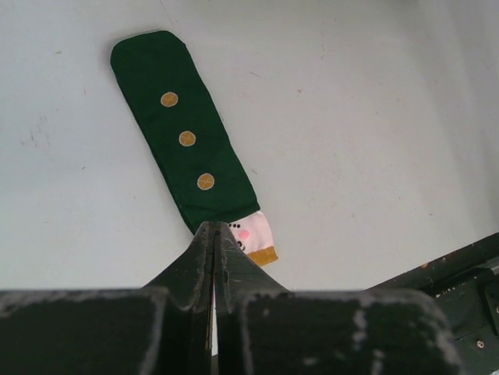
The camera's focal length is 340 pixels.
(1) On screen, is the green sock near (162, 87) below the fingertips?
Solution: no
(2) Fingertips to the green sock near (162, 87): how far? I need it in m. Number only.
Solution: 0.236
